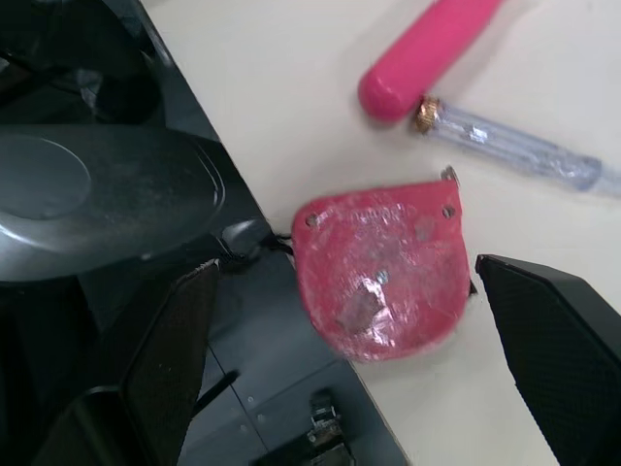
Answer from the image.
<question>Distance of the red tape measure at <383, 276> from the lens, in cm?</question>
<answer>approximately 12.4 cm</answer>
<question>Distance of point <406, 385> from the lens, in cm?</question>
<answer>approximately 13.2 cm</answer>
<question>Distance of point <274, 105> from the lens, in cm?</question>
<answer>approximately 14.5 cm</answer>
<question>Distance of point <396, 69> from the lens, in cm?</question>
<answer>approximately 12.8 cm</answer>
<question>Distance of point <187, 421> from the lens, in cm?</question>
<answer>approximately 7.6 cm</answer>
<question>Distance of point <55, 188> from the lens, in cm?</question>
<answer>approximately 20.4 cm</answer>
